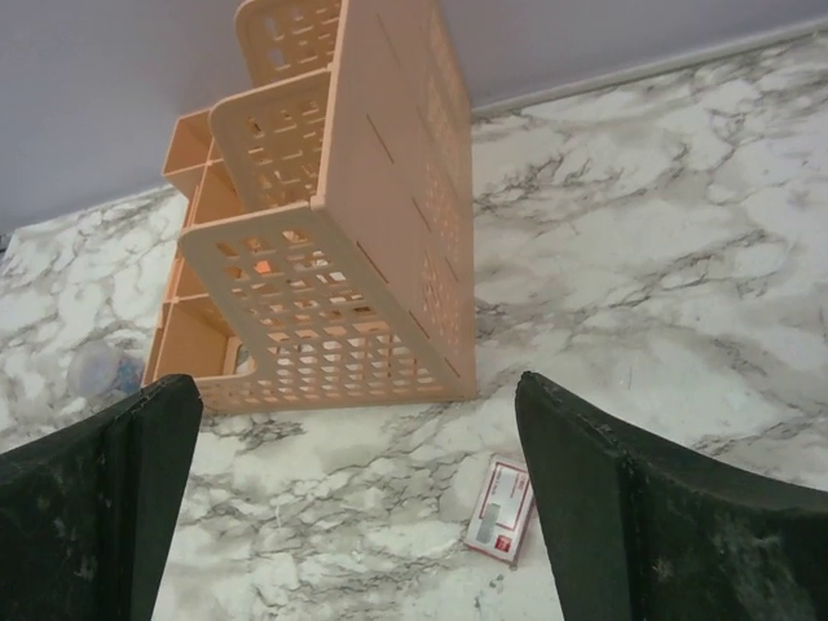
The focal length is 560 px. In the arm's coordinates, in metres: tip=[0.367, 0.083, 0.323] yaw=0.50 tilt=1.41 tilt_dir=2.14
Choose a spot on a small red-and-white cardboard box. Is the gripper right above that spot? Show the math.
Small red-and-white cardboard box: pixel (506, 501)
Going straight down, the gripper lands at: (536, 539)
Error right in the picture ≈ -0.017 m
Error up in the picture ≈ 0.027 m
Picture right, in the arm's axes = (cos(yaw), sin(yaw)) = (cos(0.50), sin(0.50)) = (0.878, 0.479)
Picture up, in the arm's axes = (-sin(yaw), cos(yaw)) = (-0.479, 0.878)
Move = error right · picture right + error up · picture up = -0.017 · (0.878, 0.479) + 0.027 · (-0.479, 0.878) = (-0.028, 0.016) m
Goal = tip + move = (0.367, 0.083) + (-0.028, 0.016) = (0.339, 0.099) m
Distance to move = √((-0.028)² + 0.016²) = 0.032 m
Lined up (within 0.02 m)? 0.032 ≥ 0.02, so no
